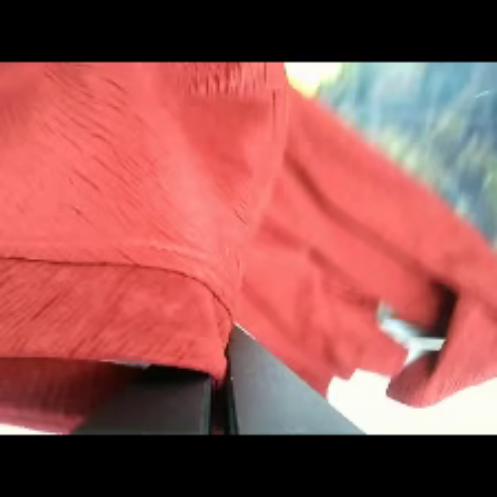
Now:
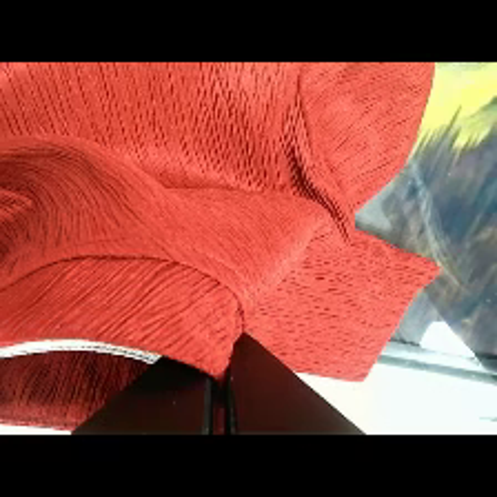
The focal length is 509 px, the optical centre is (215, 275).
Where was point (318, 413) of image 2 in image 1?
on the gripper
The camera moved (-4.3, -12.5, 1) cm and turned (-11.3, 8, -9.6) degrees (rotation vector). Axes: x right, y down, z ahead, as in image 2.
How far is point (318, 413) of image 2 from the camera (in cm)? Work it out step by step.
Match in image 1: it moves with the camera, so can't triangulate
Estimated depth ≈ 14.5 cm
